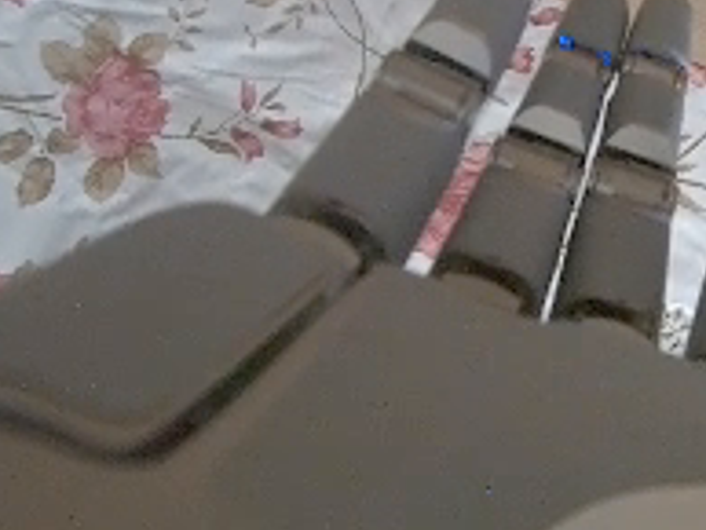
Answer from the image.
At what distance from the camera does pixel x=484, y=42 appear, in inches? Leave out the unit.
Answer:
4.7
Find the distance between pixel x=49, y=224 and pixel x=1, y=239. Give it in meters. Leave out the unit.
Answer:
0.023
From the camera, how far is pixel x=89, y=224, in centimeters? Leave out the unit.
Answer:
56.7
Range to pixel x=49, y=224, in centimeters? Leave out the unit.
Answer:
56.9
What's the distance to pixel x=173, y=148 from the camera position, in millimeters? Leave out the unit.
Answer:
565
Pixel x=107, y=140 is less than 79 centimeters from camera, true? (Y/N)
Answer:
Y
